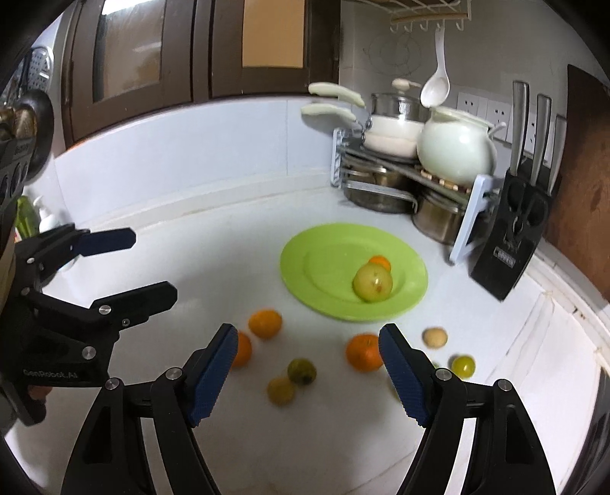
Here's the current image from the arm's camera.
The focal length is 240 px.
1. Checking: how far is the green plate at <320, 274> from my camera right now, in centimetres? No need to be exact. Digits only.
34
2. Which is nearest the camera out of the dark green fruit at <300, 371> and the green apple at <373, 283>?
dark green fruit
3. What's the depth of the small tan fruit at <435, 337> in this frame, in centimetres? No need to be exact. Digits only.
23
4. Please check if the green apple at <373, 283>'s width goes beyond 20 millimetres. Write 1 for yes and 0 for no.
1
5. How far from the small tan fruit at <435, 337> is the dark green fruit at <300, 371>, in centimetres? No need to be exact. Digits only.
15
